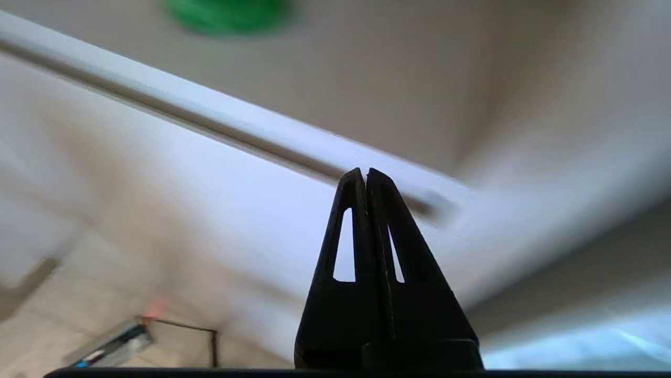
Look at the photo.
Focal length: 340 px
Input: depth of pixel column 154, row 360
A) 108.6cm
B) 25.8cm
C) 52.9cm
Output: A
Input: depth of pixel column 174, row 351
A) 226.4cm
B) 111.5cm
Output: B
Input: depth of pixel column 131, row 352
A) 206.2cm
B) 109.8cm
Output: B
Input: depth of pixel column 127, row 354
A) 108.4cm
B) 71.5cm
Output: A
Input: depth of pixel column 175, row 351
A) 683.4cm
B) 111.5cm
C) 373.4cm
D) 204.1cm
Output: B
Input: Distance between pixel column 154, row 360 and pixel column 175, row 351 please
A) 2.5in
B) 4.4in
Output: A
